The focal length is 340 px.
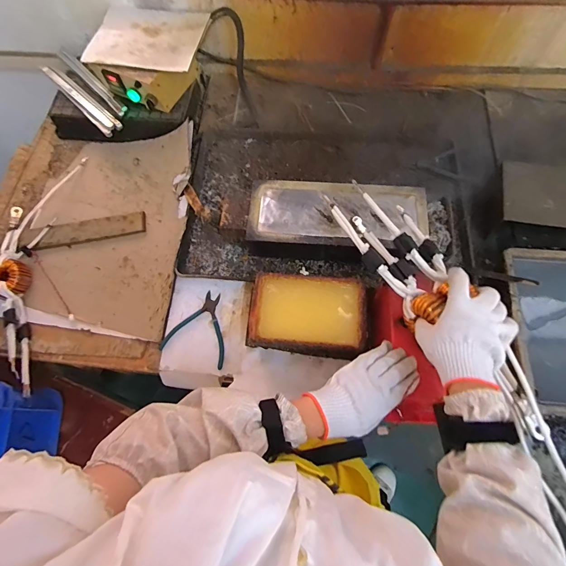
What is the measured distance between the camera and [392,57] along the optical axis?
2.825 ft

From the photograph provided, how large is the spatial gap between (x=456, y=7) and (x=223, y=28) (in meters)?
0.563

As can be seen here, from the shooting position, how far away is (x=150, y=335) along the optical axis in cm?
68.1

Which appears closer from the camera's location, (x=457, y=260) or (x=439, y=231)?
(x=439, y=231)

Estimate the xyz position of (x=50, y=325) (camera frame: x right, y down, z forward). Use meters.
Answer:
(-0.493, 0.090, 0.717)

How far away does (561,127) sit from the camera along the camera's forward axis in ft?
2.811

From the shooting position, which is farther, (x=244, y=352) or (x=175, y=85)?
(x=175, y=85)

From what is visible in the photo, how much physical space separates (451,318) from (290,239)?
32.1 centimetres

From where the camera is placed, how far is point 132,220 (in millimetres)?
780

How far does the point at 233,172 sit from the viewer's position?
803mm

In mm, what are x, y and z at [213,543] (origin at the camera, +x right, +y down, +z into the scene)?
(-44, 163, 211)

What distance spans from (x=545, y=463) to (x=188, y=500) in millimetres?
1714

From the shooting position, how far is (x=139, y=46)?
782 millimetres

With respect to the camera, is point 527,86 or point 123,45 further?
point 527,86

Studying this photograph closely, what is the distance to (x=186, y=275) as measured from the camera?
27.42 inches

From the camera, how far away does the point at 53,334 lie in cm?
70.5

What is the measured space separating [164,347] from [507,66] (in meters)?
1.081

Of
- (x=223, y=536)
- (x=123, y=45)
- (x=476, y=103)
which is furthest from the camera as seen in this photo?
(x=476, y=103)

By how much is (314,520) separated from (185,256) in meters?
0.562

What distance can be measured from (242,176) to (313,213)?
243mm

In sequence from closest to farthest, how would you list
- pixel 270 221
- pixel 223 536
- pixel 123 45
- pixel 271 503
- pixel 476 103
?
pixel 223 536 → pixel 271 503 → pixel 270 221 → pixel 123 45 → pixel 476 103

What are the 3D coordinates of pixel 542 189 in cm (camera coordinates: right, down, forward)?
(51.0, -18.4, 66.4)

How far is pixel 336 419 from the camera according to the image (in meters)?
0.422
